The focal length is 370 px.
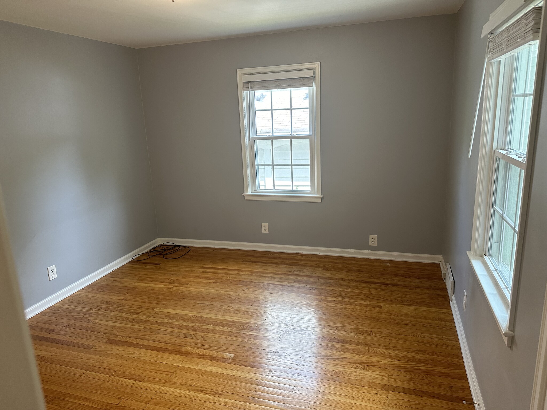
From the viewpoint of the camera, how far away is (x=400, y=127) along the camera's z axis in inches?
149

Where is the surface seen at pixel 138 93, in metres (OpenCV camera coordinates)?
(-1.63, -1.35, 4.50)

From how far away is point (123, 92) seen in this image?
427 cm

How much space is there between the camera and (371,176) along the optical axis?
13.1 ft

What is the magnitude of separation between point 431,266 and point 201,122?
3.04m

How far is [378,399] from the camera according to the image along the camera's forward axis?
7.11ft

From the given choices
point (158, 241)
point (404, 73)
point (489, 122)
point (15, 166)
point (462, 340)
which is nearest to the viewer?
point (489, 122)

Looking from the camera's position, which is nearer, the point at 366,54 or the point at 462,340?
the point at 462,340

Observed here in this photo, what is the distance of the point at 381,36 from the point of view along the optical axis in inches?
144

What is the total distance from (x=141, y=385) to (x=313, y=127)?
9.55ft

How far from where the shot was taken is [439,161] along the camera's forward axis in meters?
3.76

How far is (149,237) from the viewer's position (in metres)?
4.86

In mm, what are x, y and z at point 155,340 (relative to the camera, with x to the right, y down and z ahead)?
(-903, 1037, 2846)

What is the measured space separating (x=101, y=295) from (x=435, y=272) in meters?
3.33

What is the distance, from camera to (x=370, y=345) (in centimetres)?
266

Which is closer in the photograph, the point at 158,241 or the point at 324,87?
the point at 324,87

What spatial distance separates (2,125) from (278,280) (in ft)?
8.99

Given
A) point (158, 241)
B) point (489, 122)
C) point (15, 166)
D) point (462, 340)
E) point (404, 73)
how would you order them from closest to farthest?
point (489, 122) → point (462, 340) → point (15, 166) → point (404, 73) → point (158, 241)

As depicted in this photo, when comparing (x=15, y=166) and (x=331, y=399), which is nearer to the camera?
(x=331, y=399)

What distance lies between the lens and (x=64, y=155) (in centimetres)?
355

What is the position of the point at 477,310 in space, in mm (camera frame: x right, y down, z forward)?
(1199, 621, 2195)

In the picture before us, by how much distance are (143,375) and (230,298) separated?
1137 millimetres

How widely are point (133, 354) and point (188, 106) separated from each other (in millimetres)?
2833
